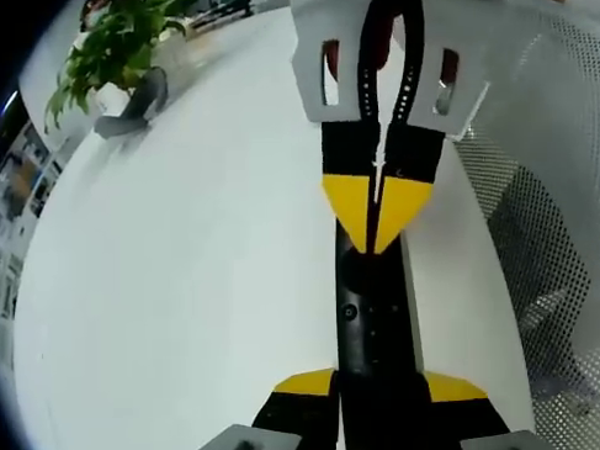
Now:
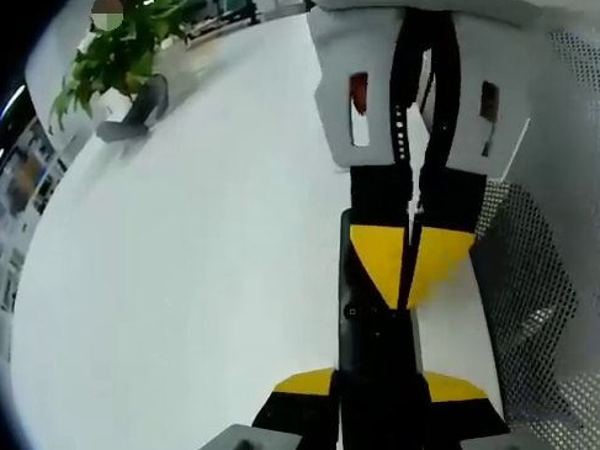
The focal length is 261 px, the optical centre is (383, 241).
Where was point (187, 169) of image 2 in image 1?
[191, 162]
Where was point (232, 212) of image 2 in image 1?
[243, 204]
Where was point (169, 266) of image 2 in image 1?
[178, 264]
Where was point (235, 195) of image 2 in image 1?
[246, 186]
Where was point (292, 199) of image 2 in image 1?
[307, 188]
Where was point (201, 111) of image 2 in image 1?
[200, 103]
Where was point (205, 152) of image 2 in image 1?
[208, 144]
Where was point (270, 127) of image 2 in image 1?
[276, 117]
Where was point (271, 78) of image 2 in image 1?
[272, 68]
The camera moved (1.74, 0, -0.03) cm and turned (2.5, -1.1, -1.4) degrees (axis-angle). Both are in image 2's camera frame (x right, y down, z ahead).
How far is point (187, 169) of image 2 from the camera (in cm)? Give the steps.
In image 1: (191, 162)
Lens distortion: too large to triangulate
Estimated depth ≈ 22.0 cm
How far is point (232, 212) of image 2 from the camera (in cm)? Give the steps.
In image 1: (243, 204)
Lens distortion: too large to triangulate
Estimated depth ≈ 18.5 cm
